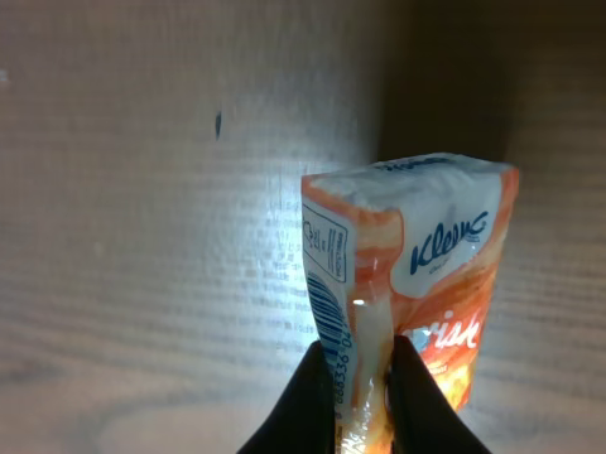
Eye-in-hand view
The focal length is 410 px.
Judging by the image, which way, down or up, should the package go to reach the barcode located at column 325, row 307? Answer: Down.
Left or right: in which direction does the package need to move to be horizontally centred, with the camera kept still? Answer: Left.
